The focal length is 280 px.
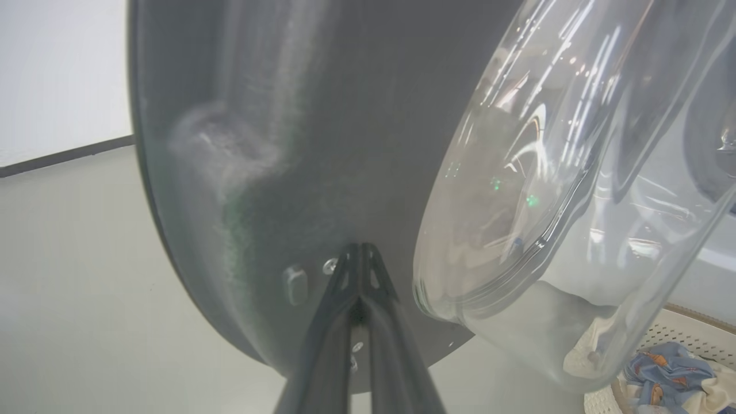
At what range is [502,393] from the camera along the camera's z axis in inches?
19.00

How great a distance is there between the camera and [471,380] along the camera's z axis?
500 mm

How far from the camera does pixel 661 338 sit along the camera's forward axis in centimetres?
46.6

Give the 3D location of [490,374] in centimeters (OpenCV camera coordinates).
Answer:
(22.1, 31.7, 50.5)

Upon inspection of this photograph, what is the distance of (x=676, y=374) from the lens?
0.412 m

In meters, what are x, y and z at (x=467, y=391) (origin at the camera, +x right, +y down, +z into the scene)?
(0.173, 0.337, 0.490)

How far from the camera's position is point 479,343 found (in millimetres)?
541

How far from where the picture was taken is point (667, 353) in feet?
1.462

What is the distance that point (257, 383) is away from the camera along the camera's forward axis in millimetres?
452

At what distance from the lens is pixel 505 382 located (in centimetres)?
49.3

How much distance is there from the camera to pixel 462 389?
19.34 inches
